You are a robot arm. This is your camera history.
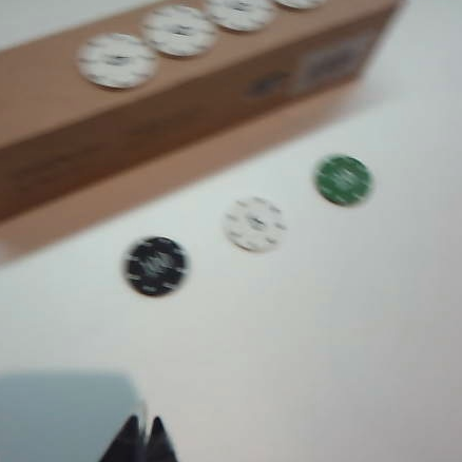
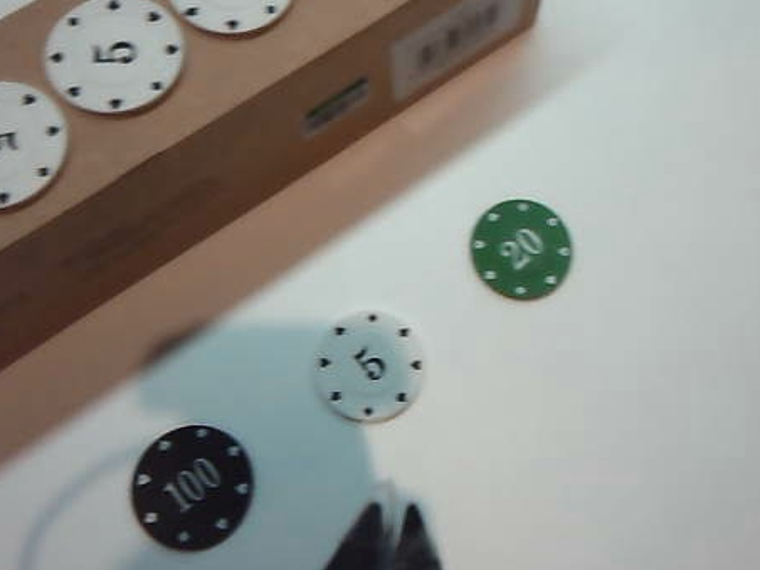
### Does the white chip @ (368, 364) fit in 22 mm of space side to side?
nope

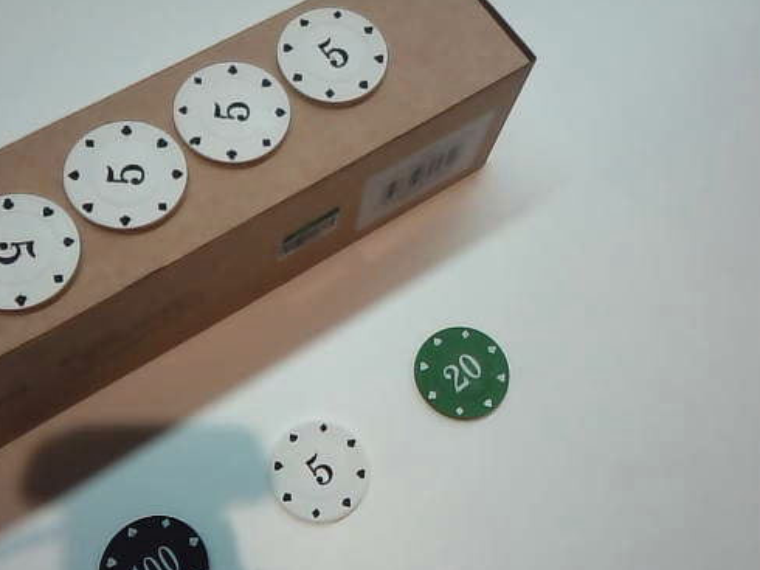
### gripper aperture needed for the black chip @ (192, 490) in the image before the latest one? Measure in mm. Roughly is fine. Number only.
39

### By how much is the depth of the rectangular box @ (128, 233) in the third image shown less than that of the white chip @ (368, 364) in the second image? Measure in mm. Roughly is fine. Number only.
47

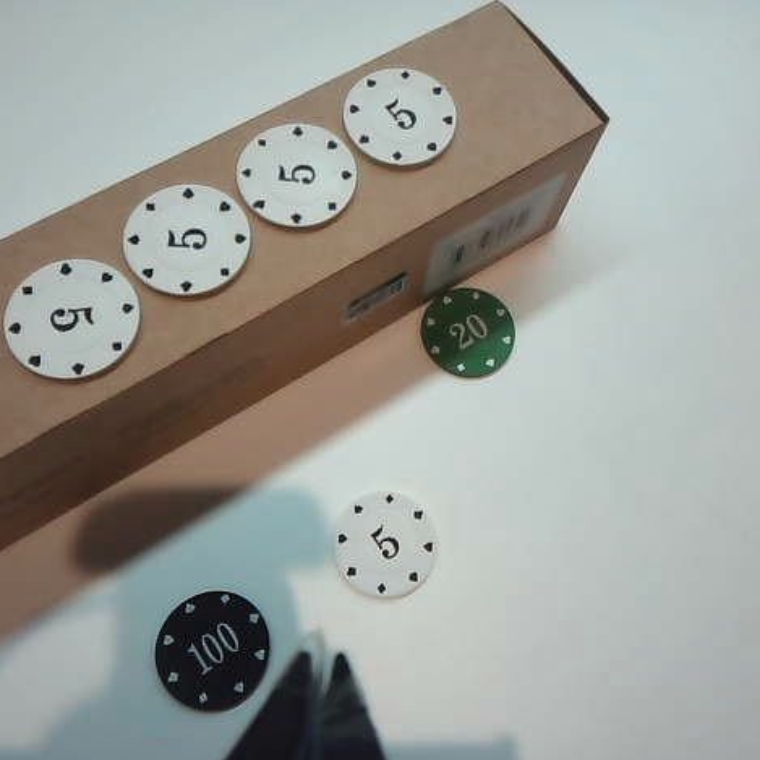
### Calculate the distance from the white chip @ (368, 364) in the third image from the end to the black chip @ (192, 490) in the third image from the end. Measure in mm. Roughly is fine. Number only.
70

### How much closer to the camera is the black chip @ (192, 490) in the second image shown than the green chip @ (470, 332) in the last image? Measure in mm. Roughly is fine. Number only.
47

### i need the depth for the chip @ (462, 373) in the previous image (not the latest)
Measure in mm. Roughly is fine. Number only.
287

